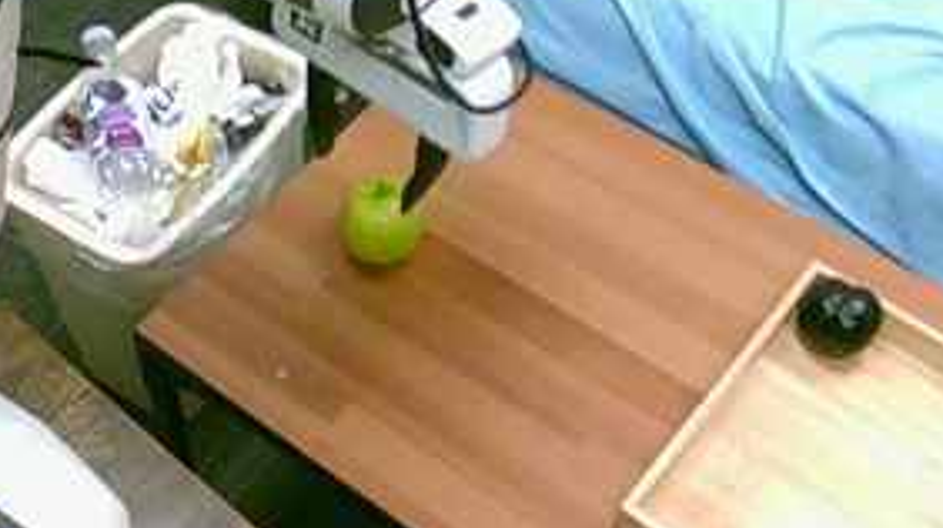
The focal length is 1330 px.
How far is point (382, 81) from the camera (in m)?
0.970
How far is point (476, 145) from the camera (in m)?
0.933
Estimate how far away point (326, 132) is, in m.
1.061
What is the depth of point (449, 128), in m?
0.944
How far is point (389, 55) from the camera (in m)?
0.955
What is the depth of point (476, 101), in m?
0.906
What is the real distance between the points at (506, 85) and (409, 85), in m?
0.071
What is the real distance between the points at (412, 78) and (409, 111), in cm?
3.0
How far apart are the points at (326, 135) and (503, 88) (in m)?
0.190
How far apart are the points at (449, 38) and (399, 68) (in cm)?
7.4
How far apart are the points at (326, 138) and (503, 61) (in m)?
0.199
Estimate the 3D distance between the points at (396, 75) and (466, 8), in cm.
8.1
